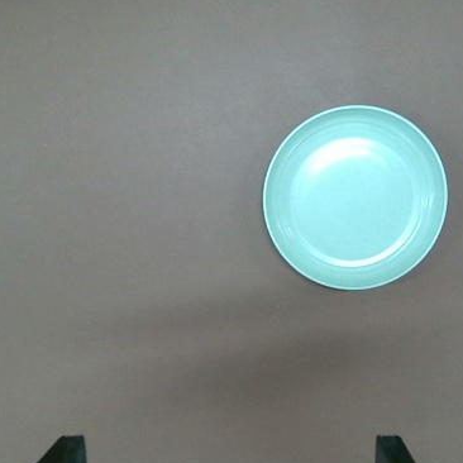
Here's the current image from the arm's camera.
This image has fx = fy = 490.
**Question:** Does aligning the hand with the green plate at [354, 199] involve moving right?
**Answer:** Yes.

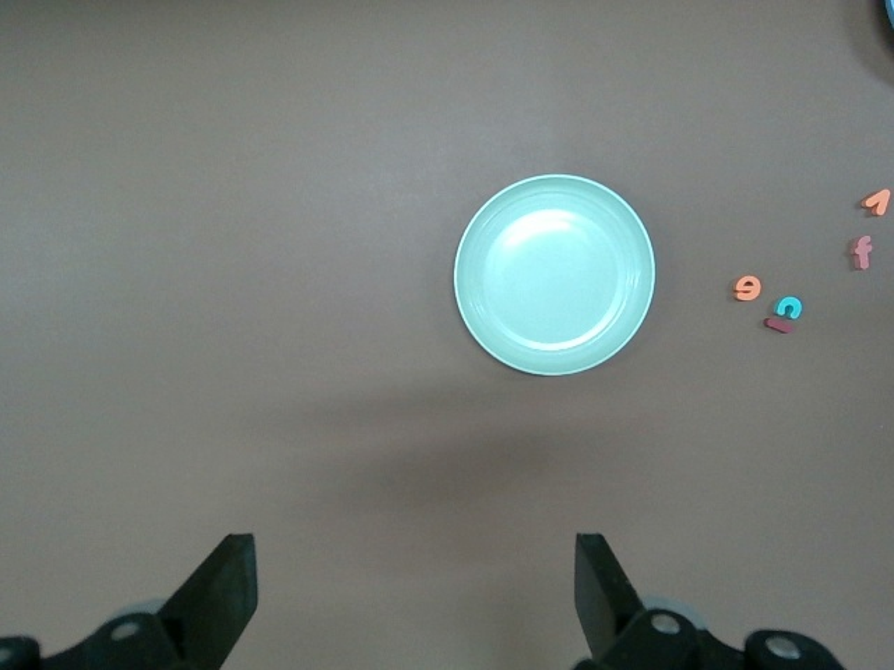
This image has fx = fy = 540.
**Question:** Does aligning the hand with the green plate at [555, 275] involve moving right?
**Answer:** Yes.

